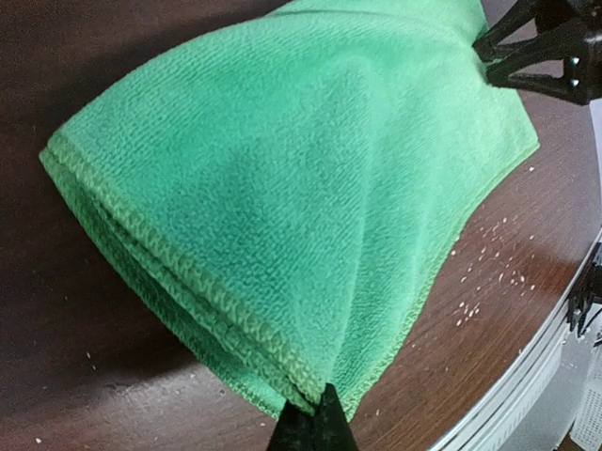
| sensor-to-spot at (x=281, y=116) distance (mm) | 110 |
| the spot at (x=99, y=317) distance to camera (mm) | 101 |
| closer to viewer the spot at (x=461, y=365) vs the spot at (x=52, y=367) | spot at (x=52, y=367) |
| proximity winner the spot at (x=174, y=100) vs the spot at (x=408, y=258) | spot at (x=174, y=100) |
